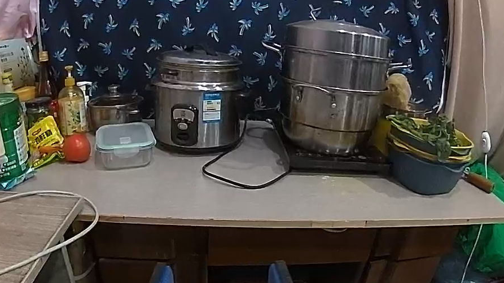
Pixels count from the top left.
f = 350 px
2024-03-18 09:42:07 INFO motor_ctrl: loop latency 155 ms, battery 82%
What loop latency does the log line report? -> The log line reports a loop latency of 155 ms.
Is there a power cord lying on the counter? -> Yes, a black one.
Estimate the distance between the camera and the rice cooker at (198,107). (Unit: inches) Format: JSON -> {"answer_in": 33.6}
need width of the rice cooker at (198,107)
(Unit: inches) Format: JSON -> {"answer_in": 8.8}
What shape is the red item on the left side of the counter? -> Round.
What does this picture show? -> A kitchen counter holds cookware, bottles, a food container and a bowl of leafy greens, with a patterned dark blue cloth behind them.
